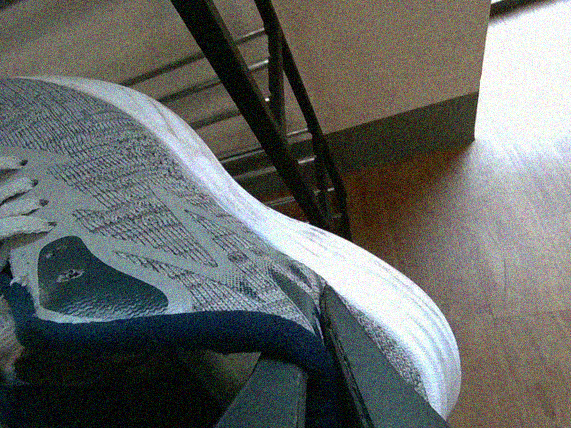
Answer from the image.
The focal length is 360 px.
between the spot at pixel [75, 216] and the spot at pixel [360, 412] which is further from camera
The spot at pixel [75, 216]

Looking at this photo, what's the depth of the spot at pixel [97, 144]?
13.5cm

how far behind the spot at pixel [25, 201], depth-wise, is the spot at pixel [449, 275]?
43.6cm

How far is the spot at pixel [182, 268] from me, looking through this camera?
8.1cm

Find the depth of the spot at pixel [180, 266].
8.2cm

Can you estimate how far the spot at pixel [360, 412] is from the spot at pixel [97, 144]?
12.9cm

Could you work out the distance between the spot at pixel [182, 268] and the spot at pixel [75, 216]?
4.2cm

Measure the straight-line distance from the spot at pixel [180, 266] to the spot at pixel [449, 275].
54.0cm

